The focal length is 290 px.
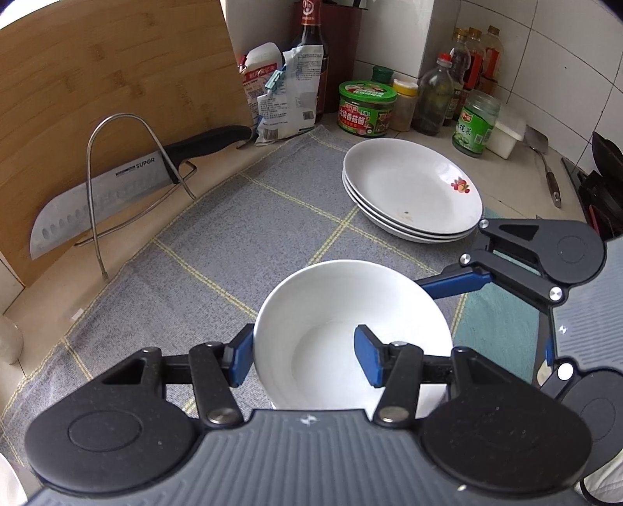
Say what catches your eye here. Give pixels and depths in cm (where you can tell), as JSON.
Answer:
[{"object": "wooden cutting board", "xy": [109, 78], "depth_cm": 19.6}, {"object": "white bowl", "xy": [347, 311], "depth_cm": 18.5}, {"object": "wire stand", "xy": [88, 178]}, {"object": "packet", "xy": [288, 101], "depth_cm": 40.2}, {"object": "grey checked cloth", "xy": [241, 218], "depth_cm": 32.8}]

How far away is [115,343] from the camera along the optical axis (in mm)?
221

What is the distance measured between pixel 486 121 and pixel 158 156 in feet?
1.744

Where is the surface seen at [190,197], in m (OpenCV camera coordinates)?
(-0.150, -0.081, 0.342)

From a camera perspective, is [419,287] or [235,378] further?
[419,287]

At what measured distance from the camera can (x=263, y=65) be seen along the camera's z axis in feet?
1.282

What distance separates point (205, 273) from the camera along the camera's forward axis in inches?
10.94

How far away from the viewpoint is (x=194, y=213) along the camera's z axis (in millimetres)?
323

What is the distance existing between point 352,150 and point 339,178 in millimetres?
50

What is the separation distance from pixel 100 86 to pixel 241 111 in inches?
7.93

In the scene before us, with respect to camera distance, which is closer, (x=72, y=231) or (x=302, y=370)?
(x=302, y=370)

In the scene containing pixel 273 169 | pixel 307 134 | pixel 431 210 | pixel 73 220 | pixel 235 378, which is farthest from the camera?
pixel 307 134

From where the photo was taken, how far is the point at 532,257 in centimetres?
12.2

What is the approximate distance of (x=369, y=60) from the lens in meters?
0.492

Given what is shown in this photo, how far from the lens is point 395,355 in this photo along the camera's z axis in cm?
10.8

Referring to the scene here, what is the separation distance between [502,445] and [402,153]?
400 mm

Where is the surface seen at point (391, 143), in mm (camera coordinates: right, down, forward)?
(116, -166, 375)

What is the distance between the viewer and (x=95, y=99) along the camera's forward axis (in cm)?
19.3
